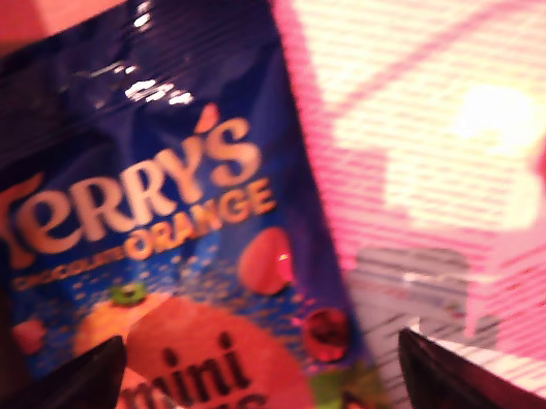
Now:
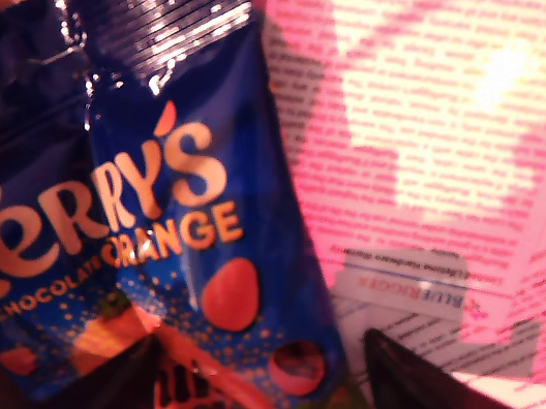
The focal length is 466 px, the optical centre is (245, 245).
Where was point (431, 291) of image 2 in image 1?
[415, 292]
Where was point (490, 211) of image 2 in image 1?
[468, 219]
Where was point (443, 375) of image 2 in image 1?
on the gripper
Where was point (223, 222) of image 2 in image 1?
moved
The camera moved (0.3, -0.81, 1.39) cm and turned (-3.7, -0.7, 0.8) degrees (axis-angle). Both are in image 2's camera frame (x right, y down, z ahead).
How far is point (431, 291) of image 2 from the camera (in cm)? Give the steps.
Same point in image 1: (415, 292)
Lens distortion: small
Corrected for the turn = (415, 292) rotated by (3.7, 0.7, -0.8) degrees = (421, 259)
Disparity in y = 259 - 291 = -32 px
Pixels from centre = 259 - 245 = 14 px
Depth = (focal length * move down - pixels from centre * move ahead) / disparity = (466 * (-0.81) - 14 * 1.39) / (-32) = (-377.46 - 19.46) / (-32) = -396.92 / (-32) = 12.4 cm
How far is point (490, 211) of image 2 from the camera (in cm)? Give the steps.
Same point in image 1: (468, 219)
Lens distortion: small
Corrected for the turn = (468, 219) rotated by (3.7, 0.7, -0.8) degrees = (476, 185)
Disparity in y = 185 - 211 = -26 px
Pixels from centre = 185 - 245 = -60 px
Depth = (focal length * move down - pixels from centre * move ahead) / disparity = (466 * (-0.81) - (-60) * 1.39) / (-26) = (-377.46 - (-83.4)) / (-26) = -294.06 / (-26) = 11.3 cm
